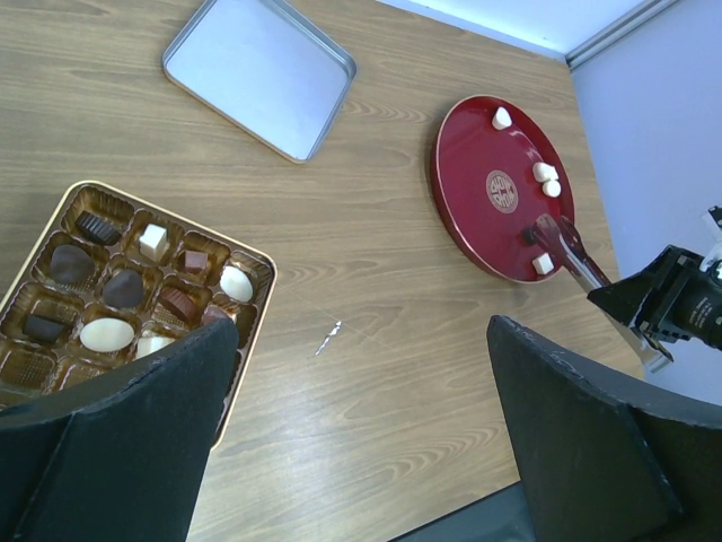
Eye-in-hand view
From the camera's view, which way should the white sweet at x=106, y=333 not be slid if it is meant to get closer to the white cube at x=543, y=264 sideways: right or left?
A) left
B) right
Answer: A
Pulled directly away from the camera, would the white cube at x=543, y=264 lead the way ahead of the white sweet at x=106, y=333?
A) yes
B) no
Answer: A
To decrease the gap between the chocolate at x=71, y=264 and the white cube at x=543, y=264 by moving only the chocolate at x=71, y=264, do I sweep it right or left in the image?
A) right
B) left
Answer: A
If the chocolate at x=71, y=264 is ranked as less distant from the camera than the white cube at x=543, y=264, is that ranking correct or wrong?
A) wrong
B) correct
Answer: B
